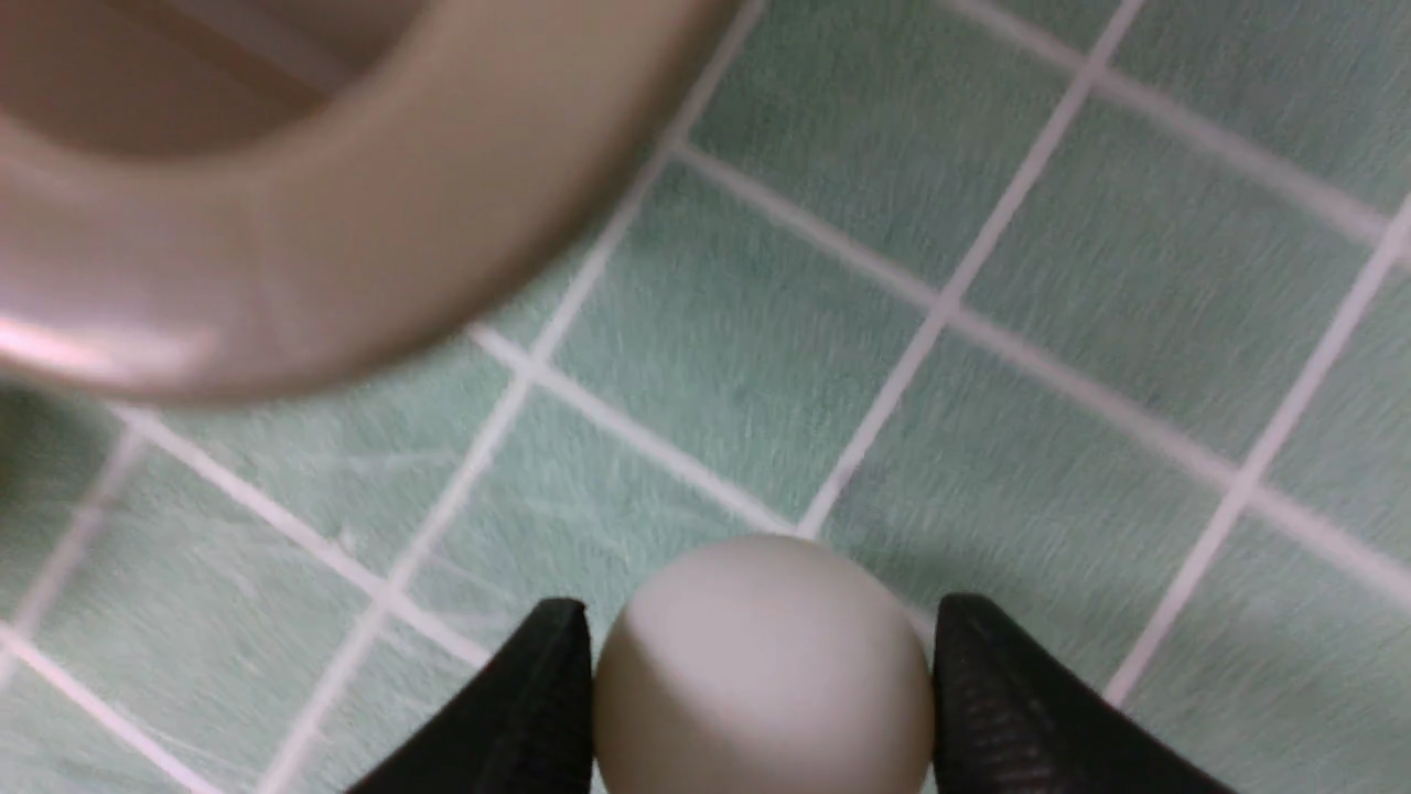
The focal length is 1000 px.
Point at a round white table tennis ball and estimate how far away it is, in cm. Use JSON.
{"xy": [762, 687], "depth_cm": 9.9}
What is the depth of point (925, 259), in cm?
14.1
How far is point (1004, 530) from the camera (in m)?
0.14
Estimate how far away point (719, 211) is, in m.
0.14
